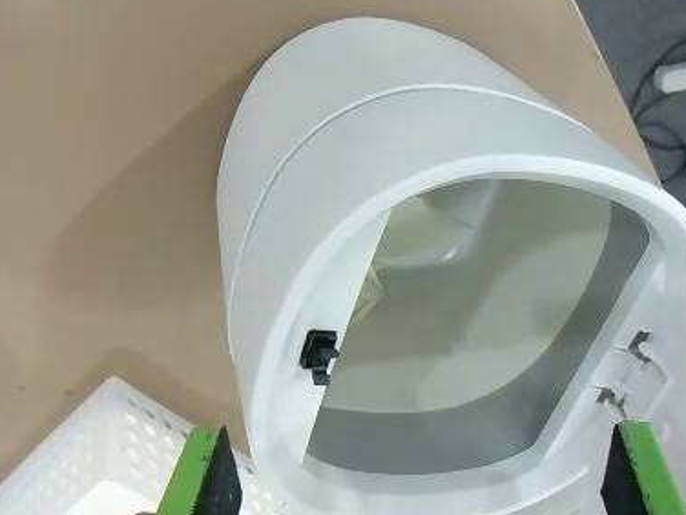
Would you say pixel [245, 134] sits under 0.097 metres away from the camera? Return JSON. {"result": false}
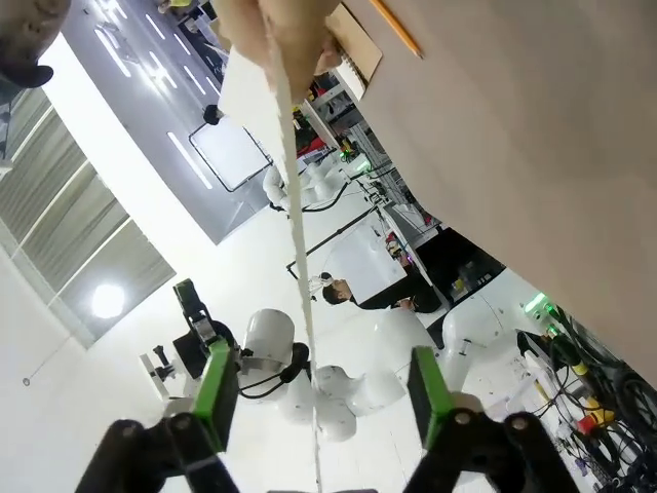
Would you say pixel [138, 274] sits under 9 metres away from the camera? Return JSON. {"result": true}
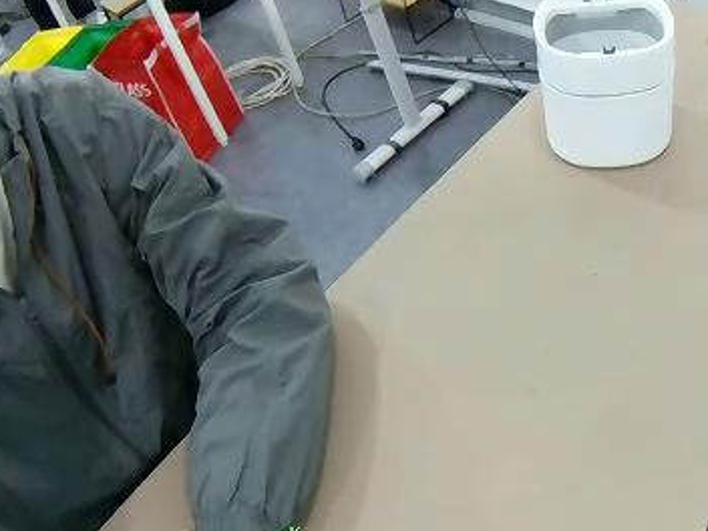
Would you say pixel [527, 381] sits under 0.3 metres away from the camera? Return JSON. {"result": false}
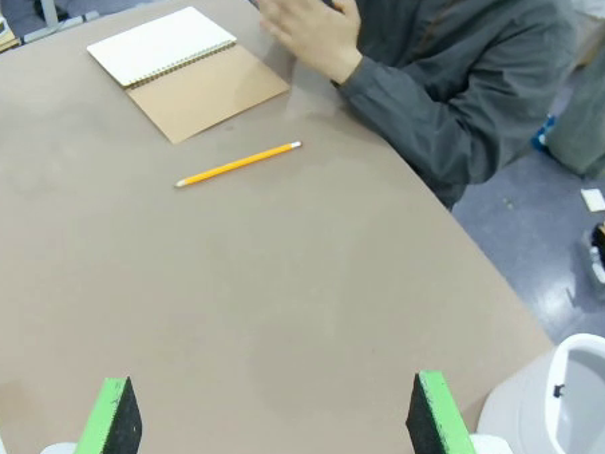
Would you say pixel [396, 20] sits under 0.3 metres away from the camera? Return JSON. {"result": false}
